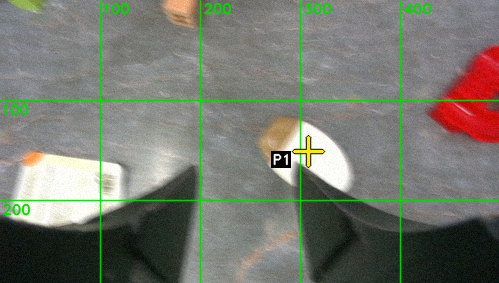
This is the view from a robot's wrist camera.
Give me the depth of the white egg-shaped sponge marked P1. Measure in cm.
25 cm.
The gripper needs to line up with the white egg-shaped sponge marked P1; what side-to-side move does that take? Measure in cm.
Right 6 cm.
